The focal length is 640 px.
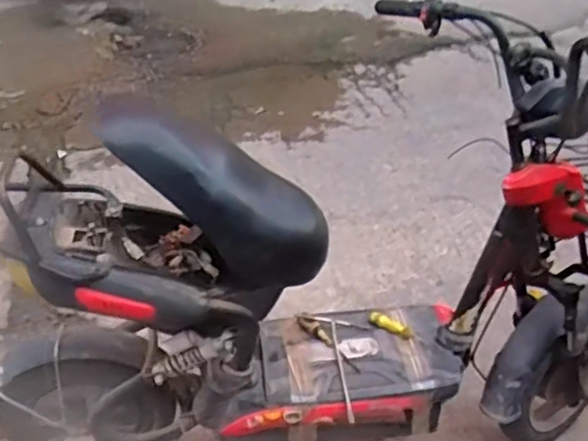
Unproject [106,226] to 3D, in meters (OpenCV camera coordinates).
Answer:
(-0.354, 0.011, 1.219)

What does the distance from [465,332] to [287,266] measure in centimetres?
50.5

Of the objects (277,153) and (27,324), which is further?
(277,153)

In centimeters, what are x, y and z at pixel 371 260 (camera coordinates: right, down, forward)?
(28.2, 14.7, 231.0)

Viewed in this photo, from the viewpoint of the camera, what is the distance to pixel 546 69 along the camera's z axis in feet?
3.98

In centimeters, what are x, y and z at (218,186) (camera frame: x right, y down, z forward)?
(-12.5, -5.6, 105.8)

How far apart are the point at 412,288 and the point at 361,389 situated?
869 mm

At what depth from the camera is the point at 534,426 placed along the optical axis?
1.62 m

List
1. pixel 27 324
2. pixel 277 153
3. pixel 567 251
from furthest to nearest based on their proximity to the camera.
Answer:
pixel 277 153, pixel 27 324, pixel 567 251

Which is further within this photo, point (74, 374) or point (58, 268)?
point (74, 374)

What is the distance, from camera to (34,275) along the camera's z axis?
1064 mm

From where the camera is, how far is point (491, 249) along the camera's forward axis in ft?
4.37

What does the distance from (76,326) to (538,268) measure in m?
0.97

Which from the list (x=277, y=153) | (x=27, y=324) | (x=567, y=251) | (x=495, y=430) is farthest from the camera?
(x=277, y=153)

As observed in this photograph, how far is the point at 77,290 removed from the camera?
109.4cm

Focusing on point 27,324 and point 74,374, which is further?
point 27,324

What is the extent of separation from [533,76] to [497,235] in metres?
0.32

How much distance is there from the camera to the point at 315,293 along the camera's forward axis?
2.16m

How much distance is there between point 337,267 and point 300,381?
94.5 cm

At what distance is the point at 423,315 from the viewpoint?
5.131 feet

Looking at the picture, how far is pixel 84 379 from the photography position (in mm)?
1357

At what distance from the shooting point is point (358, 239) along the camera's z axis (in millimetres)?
2356

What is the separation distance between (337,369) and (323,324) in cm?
12.3
